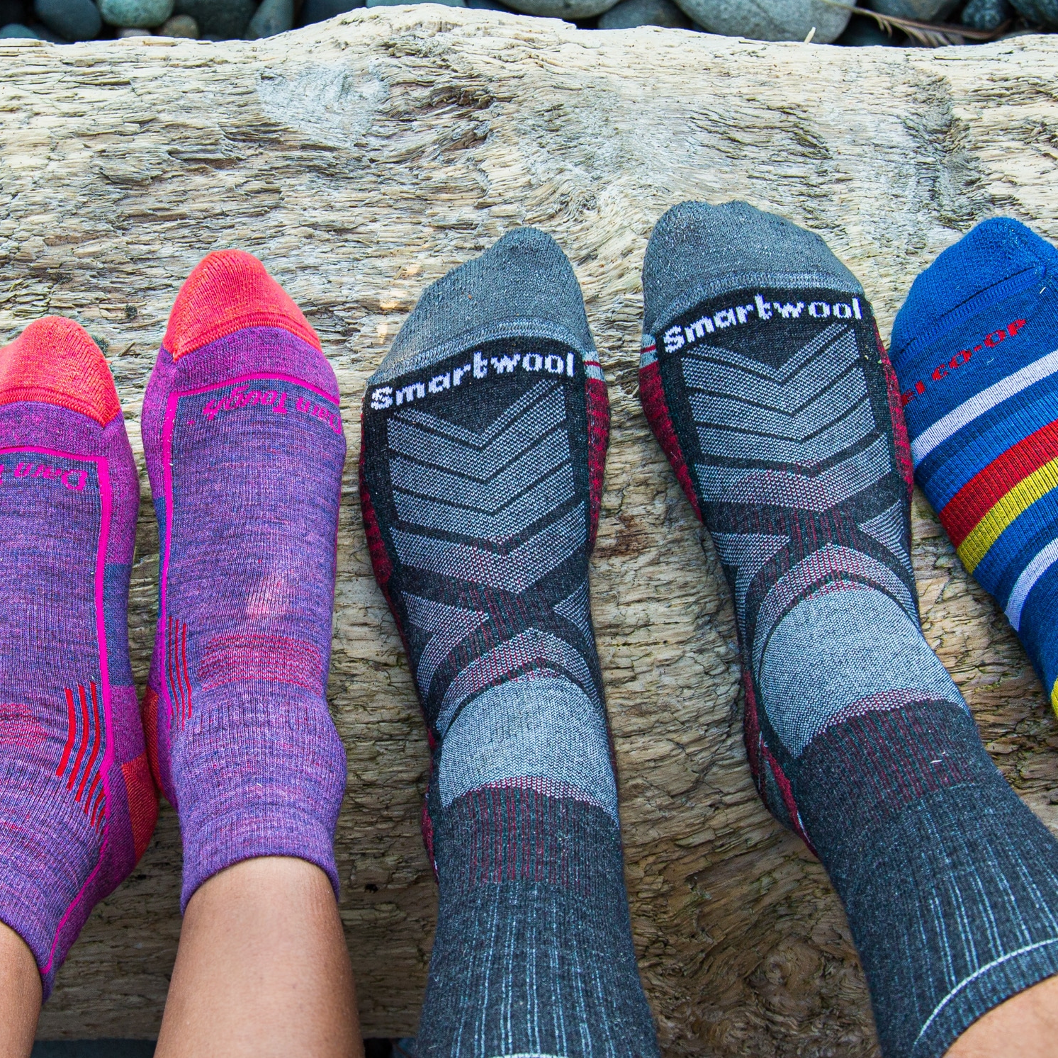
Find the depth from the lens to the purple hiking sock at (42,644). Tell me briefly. Somewhere near 67.9 cm.
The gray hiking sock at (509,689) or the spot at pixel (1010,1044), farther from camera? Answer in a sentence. The gray hiking sock at (509,689) is deeper.
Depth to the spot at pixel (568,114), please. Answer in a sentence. Its depth is about 78.3 cm.
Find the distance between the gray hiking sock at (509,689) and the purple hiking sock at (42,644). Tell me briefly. Estimated: 16.9 cm.
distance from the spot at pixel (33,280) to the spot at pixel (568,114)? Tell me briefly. 23.1 cm or so.
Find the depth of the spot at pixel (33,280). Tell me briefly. 75.2 cm or so.
